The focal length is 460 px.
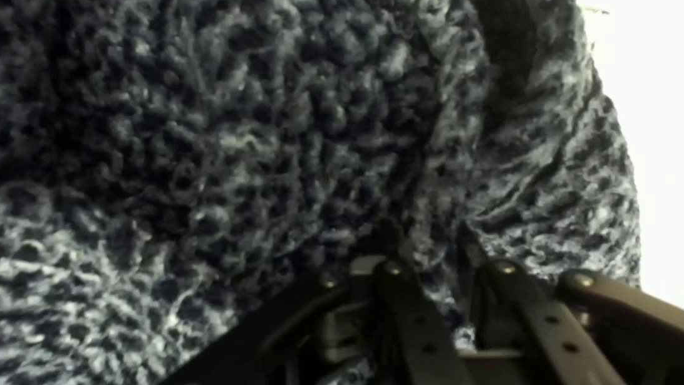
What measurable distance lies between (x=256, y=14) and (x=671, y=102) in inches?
10.17

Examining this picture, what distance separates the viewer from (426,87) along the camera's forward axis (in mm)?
160

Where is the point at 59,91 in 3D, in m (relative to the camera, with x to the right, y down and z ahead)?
(-0.099, -0.035, 0.160)

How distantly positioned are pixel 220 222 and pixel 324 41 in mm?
66

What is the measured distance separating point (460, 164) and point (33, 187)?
0.437 ft

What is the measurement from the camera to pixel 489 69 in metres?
0.159

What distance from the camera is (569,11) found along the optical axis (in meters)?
0.146

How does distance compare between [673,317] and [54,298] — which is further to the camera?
[54,298]

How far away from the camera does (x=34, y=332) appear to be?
13.8cm

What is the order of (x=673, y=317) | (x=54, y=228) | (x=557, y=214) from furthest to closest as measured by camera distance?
(x=557, y=214)
(x=54, y=228)
(x=673, y=317)

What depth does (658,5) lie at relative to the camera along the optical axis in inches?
9.63

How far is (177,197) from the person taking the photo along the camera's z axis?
0.161 m

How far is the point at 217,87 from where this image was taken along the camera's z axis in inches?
5.37

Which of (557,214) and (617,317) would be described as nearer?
(617,317)

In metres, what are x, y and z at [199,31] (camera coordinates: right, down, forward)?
(-0.042, -0.048, 0.135)

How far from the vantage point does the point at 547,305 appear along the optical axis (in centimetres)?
10.3

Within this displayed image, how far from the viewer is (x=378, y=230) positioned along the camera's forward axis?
15.6cm

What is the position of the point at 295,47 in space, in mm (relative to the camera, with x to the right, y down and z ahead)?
(-14, -43, 137)

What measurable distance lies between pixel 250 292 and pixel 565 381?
0.104m

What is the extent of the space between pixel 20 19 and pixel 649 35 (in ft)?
0.939

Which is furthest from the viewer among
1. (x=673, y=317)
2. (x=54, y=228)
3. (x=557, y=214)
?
(x=557, y=214)

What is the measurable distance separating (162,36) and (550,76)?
0.419ft
